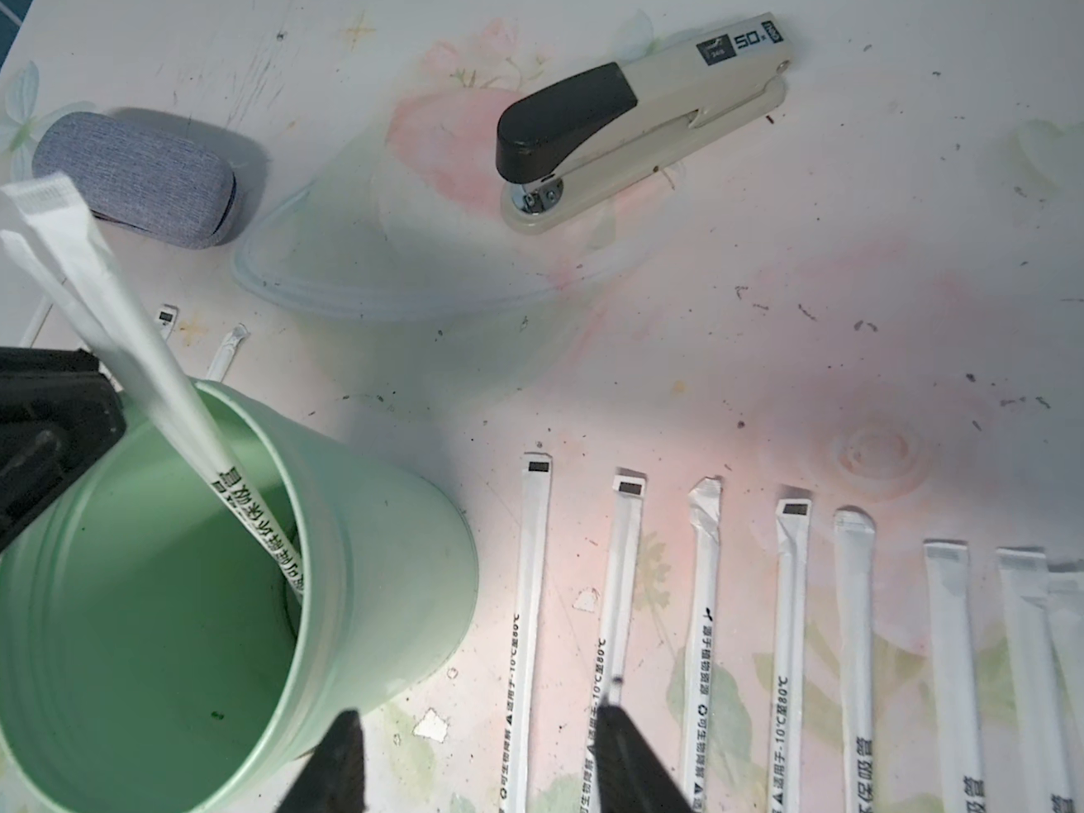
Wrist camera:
Input: Is it wrong to say that the mint-green storage cup at [129, 629] sits right of the stapler at [619, 120] from the camera's point of view?
a. yes
b. no
Output: a. yes
Input: If the mint-green storage cup at [129, 629] were nudged slightly to the left from the camera's view, would the mint-green storage cup at [129, 629] and the stapler at [619, 120] end up further apart or closer together?
a. closer together
b. further apart
Output: b. further apart
